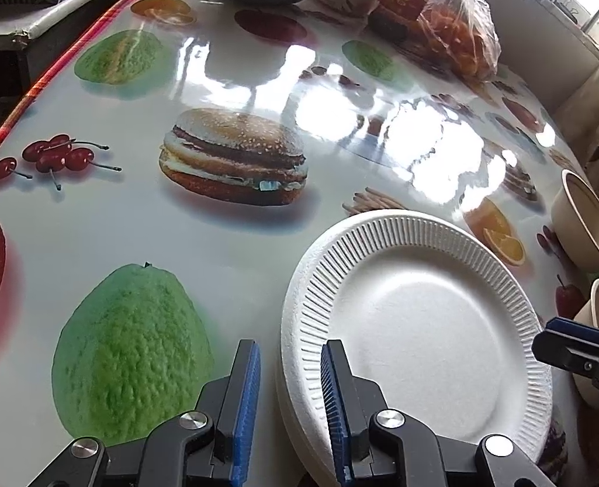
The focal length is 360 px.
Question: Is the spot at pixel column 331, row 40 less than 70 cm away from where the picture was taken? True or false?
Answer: true

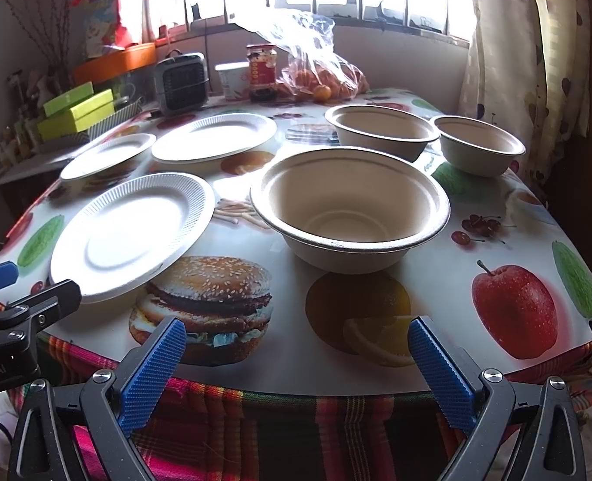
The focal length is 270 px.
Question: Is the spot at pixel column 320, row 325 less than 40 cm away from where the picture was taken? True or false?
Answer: true

